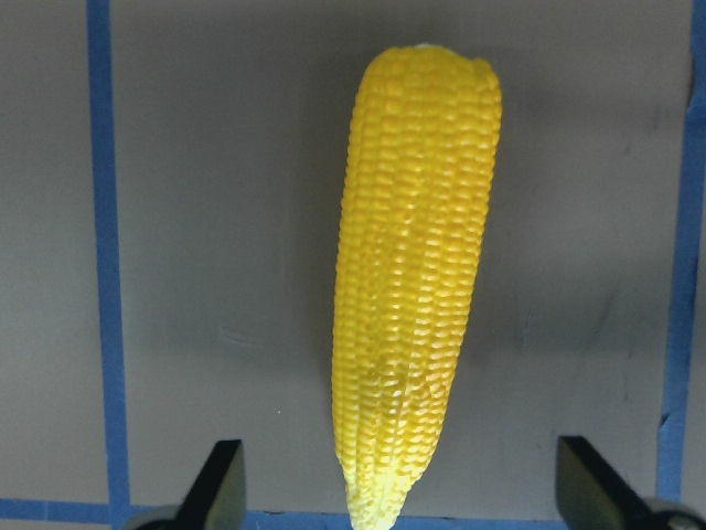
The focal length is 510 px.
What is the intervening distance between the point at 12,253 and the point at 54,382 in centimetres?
5.8

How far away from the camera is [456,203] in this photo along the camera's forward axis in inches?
6.41

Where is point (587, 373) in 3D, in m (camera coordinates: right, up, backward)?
(0.094, -0.045, -0.209)

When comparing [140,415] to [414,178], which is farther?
[140,415]

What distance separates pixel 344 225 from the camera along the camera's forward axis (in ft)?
0.582

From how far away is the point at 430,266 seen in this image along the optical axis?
0.163 metres

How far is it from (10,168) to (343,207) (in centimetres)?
14.4

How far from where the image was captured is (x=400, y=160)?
0.160m

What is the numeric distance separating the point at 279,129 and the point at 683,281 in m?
0.172

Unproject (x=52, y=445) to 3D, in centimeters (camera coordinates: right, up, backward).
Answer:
(-13.4, -8.0, -22.3)

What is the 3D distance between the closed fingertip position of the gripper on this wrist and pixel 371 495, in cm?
3.8

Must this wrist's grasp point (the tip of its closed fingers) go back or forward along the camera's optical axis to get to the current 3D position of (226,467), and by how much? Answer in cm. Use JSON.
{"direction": "back", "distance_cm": 3.1}

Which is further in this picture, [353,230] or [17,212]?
[17,212]

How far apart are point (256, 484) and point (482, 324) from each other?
0.119 m

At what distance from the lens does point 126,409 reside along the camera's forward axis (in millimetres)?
220

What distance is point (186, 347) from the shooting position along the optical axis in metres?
0.215

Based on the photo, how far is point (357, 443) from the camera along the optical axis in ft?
0.593

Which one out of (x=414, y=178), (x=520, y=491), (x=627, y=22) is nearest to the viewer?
(x=414, y=178)

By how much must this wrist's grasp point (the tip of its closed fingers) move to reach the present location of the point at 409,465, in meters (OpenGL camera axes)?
(0.007, -0.013, -0.021)

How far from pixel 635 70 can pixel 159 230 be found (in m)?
0.199

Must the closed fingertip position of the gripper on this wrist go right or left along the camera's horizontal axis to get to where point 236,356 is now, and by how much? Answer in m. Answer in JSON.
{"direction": "left", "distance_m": 0.063}

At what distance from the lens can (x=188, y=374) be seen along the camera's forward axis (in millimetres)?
217

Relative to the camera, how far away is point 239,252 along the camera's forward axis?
210mm

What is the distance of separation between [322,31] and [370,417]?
147 mm

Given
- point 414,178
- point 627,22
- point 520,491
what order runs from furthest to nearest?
point 520,491 → point 627,22 → point 414,178

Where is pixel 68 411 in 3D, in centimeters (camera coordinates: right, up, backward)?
(-12.5, -6.4, -22.1)

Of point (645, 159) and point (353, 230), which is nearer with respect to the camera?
point (353, 230)
